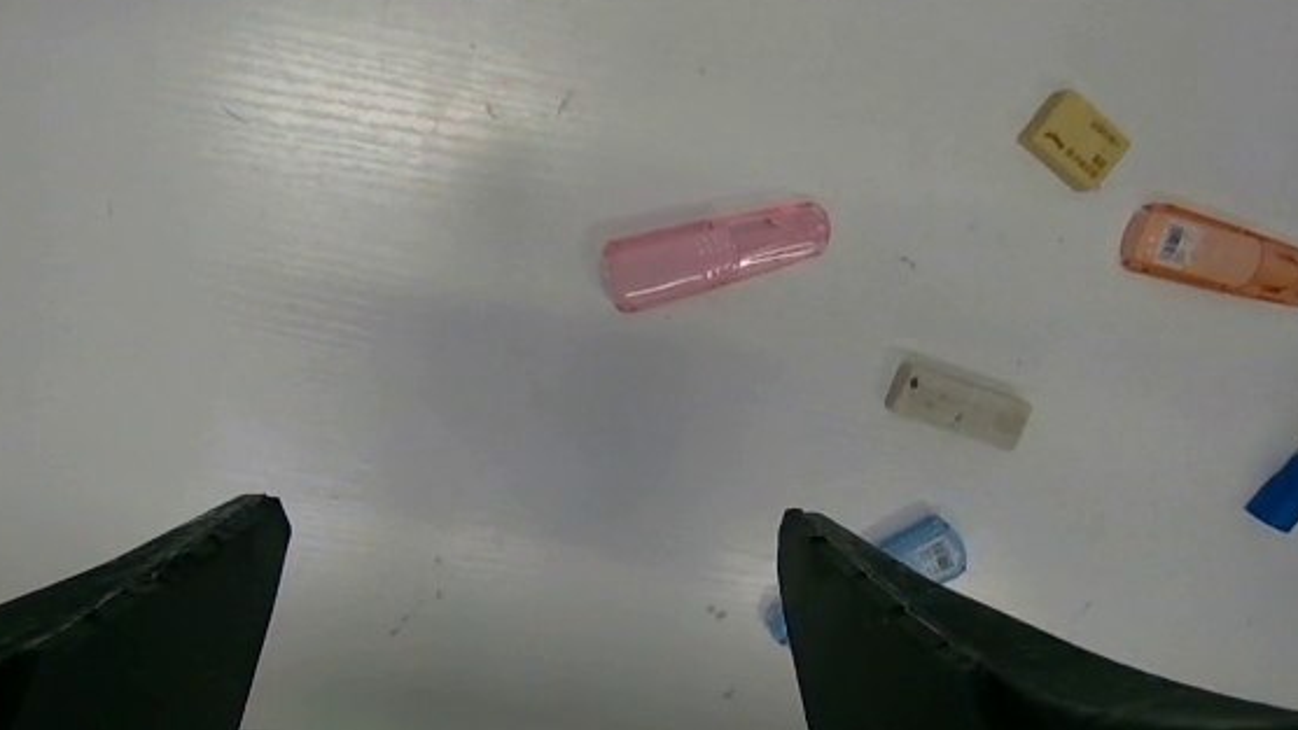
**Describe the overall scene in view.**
Several small, colourful items are scattered over a pale, scuffed tabletop, mostly on the right side. They include translucent pink, orange and blue plastic pieces, two eraser-like blocks and a dark blue item cut off by the edge. Two dark gripper fingers reach in from the bottom.

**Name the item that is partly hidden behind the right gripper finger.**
The light blue translucent item

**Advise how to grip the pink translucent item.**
Close the fingers gently across its narrow sides near the middle, so the smooth plastic doesn't slip or crack.

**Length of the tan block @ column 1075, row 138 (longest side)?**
About 35 mm, I think.

